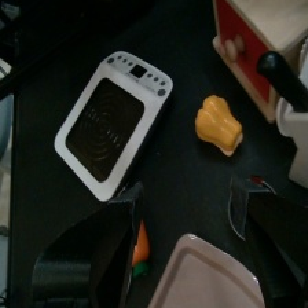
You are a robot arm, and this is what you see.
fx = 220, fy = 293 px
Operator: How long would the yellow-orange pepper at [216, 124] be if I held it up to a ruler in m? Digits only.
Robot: 0.066
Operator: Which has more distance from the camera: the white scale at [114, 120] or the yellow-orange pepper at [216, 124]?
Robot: white scale
